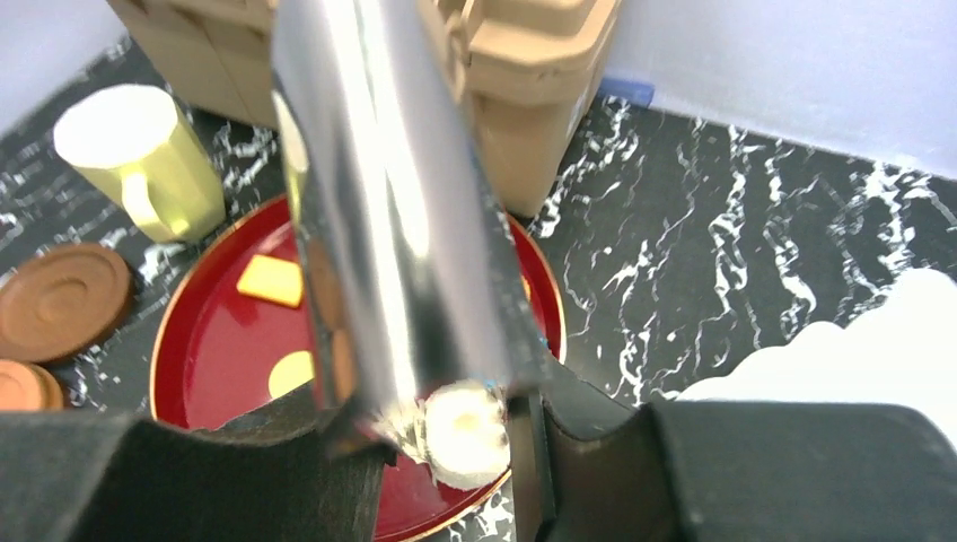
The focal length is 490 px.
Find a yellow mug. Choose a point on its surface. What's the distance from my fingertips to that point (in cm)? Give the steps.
Where the fingertips would meet: at (453, 334), depth ~ 14.9 cm
Yellow mug: at (124, 136), depth ~ 34.6 cm
Forward = object depth - fingertip depth = 34.6 - 14.9 = 19.7 cm
Right of the fingertips ~ -24.6 cm
Down from the fingertips ~ -11.8 cm
Distance = sqrt(forward**2 + right**2 + down**2) = sqrt(19.7**2 + (-24.6)**2 + (-11.8)**2) = 33.7 cm
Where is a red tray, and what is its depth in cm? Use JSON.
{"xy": [230, 333], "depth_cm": 38.6}
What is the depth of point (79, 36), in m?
0.576
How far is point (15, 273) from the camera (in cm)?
40.8
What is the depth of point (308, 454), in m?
0.063
